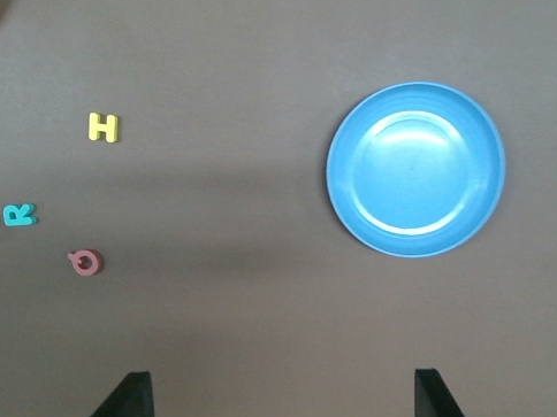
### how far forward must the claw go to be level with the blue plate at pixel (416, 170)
Around 14.2 in to go.

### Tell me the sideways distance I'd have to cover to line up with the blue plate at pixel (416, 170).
5.2 in to the right or so.

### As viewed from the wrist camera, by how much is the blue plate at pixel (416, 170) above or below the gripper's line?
2.7 in up in the wrist view.

